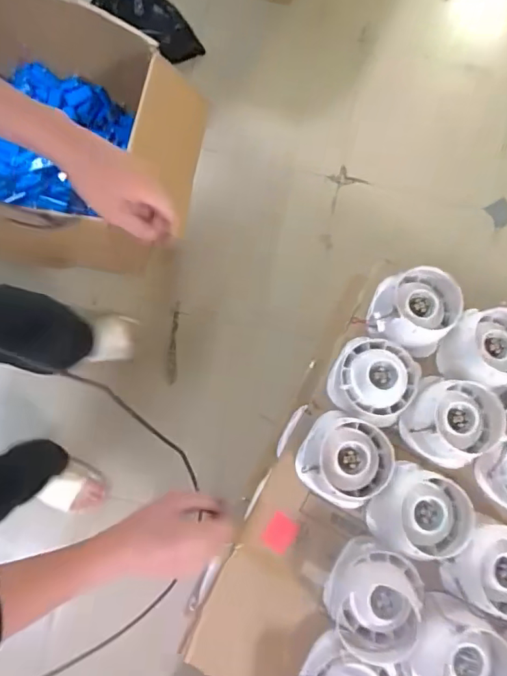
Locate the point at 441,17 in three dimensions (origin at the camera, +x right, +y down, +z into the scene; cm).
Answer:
(60.8, -103.8, 160.0)

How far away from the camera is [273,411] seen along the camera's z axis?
49.24 inches

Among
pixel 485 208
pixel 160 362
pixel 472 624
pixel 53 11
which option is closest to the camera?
pixel 472 624

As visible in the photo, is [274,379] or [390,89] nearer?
[274,379]

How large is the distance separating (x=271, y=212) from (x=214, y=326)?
0.377 meters

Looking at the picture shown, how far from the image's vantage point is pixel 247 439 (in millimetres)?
1215

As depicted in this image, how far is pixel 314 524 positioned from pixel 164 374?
0.608m

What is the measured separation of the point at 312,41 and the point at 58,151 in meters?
1.412

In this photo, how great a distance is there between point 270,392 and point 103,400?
0.420m

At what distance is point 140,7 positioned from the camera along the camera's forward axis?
145.2 cm

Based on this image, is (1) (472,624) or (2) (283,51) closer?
(1) (472,624)

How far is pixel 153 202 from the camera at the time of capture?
499 mm

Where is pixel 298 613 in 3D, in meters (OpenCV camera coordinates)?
(0.068, 0.422, 0.754)

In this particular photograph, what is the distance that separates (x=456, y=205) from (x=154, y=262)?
0.927m

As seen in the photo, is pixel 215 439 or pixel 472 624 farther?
pixel 215 439

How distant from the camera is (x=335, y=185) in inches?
56.64

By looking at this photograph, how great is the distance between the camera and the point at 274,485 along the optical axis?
32.42 inches

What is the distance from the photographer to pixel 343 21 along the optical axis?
5.100 ft

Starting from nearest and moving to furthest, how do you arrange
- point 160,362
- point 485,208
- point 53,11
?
point 53,11 < point 160,362 < point 485,208

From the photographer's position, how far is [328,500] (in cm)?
79.5

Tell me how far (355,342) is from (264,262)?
0.598 metres

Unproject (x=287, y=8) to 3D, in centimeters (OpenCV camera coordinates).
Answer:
(10.8, -104.0, 155.9)

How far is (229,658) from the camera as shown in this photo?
0.745 metres
